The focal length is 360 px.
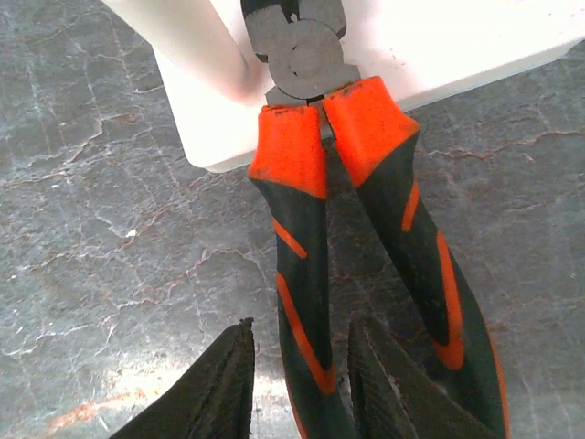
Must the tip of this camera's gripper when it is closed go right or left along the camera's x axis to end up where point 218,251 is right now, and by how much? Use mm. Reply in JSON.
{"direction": "left", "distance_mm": 25}

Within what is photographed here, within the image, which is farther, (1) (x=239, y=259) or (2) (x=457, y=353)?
(1) (x=239, y=259)

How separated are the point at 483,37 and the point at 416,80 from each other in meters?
0.02

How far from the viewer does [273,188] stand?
0.09 metres

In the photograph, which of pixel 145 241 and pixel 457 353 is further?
pixel 145 241

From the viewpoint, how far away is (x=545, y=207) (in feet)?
0.35

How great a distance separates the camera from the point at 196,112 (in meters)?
0.10

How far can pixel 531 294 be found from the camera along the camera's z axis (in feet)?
0.36

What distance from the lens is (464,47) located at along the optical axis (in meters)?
0.09

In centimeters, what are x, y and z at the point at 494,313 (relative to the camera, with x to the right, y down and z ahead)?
(6.5, 3.0, 11.2)

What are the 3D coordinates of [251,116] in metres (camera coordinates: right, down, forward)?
(-0.011, -0.029, 0.102)

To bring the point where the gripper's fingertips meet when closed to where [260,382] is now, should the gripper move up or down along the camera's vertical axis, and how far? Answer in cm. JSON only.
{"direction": "down", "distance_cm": 2.3}

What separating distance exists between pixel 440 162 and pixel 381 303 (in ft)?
0.16

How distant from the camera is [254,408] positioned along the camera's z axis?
121 mm

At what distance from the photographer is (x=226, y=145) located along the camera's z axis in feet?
0.34

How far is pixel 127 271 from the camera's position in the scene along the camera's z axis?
12.3cm

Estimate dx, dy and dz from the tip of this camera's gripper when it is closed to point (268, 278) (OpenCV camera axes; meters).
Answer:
(-0.008, -0.013, 0.023)

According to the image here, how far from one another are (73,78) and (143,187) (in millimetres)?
46

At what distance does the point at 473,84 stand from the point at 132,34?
11.2 cm

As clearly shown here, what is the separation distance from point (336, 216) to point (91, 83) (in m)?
0.10

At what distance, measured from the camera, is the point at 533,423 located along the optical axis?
114 millimetres

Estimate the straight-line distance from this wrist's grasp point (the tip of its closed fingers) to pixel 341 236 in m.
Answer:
0.04

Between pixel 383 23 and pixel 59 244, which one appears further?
pixel 59 244

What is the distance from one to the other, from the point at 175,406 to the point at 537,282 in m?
0.11

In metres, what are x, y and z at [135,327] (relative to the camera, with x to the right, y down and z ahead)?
(-0.054, 0.038, 0.124)
